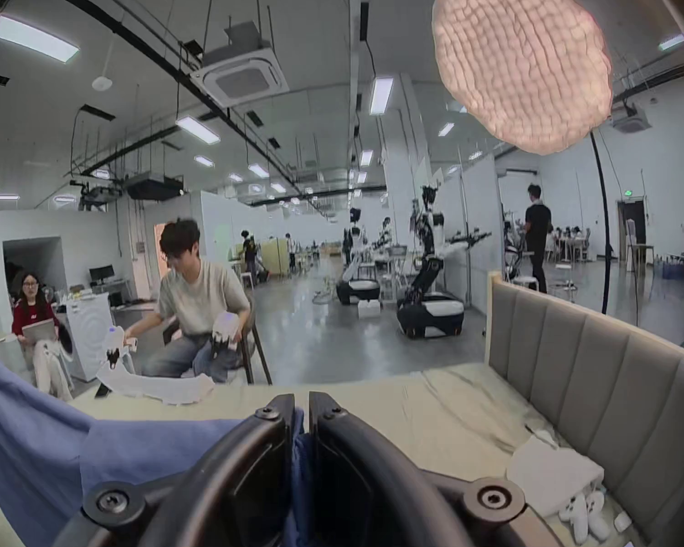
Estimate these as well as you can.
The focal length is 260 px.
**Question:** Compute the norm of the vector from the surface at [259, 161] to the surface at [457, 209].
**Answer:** 20.4 feet

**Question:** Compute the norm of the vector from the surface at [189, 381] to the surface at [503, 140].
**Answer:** 6.0 feet

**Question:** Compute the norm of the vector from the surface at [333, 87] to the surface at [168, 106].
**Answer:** 13.3 feet

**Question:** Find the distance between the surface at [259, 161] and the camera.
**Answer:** 23.9 feet

